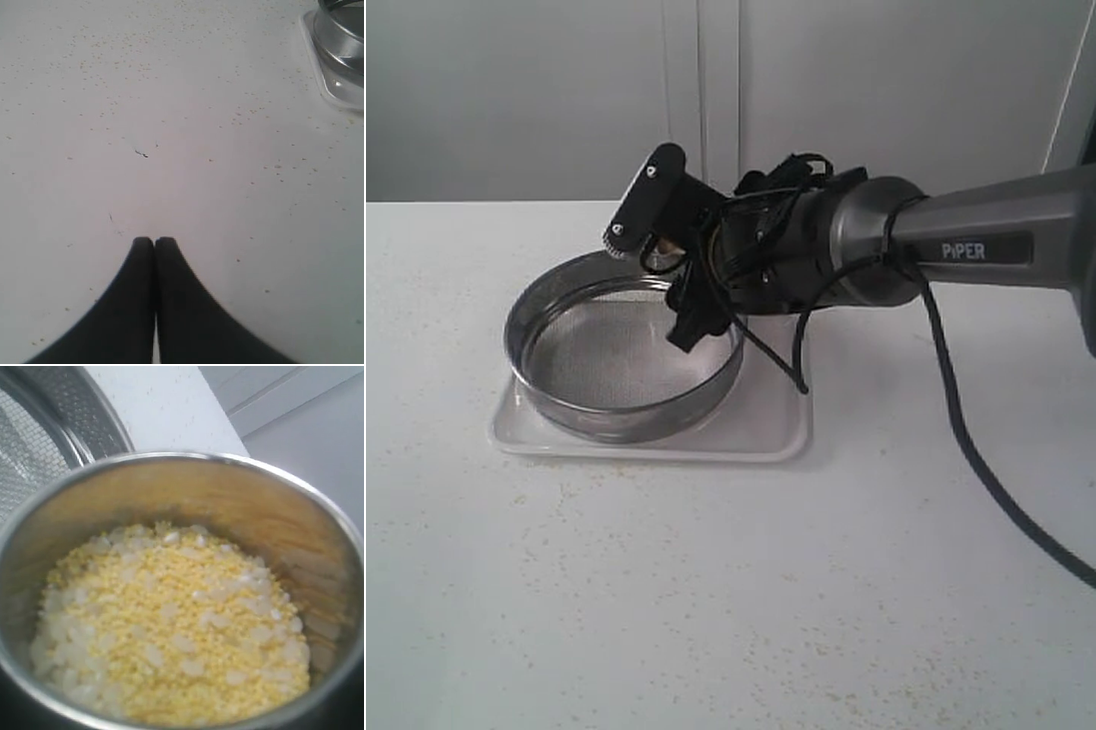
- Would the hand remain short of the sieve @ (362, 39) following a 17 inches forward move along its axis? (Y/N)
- N
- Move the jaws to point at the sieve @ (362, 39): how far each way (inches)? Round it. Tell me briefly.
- Approximately 7 inches right and 2 inches up.
